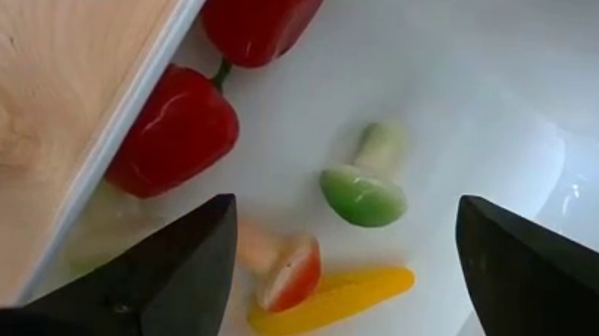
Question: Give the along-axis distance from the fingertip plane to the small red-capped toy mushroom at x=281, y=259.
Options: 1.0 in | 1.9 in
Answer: 1.9 in

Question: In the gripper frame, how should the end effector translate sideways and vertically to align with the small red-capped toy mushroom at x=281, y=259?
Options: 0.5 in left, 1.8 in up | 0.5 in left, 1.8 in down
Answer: 0.5 in left, 1.8 in down

